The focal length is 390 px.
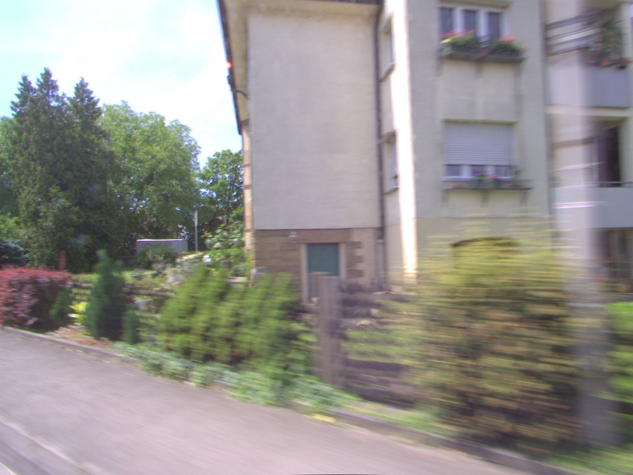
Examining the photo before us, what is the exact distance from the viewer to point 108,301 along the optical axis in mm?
5604

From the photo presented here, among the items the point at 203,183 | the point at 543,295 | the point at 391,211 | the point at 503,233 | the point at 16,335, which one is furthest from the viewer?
the point at 203,183

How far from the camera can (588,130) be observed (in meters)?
2.35

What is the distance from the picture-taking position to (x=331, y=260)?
432 inches

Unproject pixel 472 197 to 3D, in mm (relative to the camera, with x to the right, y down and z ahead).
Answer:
(3764, -927, 9178)

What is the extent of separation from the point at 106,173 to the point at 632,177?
26200 mm

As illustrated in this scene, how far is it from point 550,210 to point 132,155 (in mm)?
34138

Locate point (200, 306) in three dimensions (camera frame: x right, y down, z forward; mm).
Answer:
(-1267, 733, 4337)

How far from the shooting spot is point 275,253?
34.5ft

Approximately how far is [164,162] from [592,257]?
32.6 meters

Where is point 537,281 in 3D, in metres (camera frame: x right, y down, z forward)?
(1.48, 0.28, 2.52)

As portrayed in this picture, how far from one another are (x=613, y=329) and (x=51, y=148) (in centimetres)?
2552

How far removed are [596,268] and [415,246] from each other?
6.64 meters

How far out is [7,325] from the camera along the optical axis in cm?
692

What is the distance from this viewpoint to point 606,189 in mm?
9707

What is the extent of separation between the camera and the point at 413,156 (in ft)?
29.6

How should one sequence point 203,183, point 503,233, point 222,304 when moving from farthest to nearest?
point 203,183 → point 503,233 → point 222,304

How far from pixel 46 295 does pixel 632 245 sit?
13.4 metres

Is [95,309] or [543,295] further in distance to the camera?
[95,309]

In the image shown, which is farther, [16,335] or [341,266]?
[341,266]

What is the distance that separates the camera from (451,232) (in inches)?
355

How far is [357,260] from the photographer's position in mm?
10816

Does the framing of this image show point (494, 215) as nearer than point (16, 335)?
No
